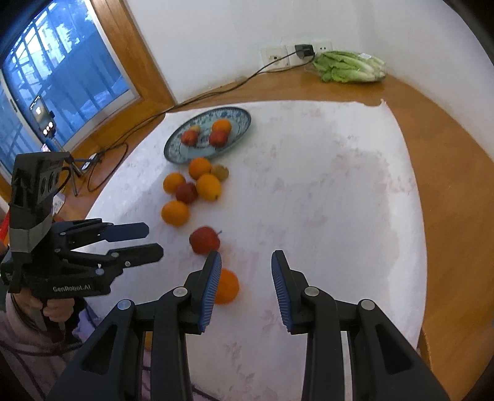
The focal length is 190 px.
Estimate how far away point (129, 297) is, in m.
0.20
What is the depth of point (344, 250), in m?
0.17
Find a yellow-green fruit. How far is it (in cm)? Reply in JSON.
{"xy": [220, 171], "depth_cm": 25.3}
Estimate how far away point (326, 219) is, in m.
0.19
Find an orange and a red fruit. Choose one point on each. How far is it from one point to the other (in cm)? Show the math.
Orange: pixel (228, 287), depth ~ 15.8 cm
Red fruit: pixel (204, 240), depth ~ 18.9 cm
Difference across the image ~ 4.6 cm
Depth difference = 18.9 - 15.8 = 3.1 cm
Total distance = sqrt(difference across the image**2 + depth difference**2) = sqrt(4.6**2 + 3.1**2) = 5.5 cm
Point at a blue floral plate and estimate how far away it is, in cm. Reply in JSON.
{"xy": [177, 153], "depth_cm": 33.3}
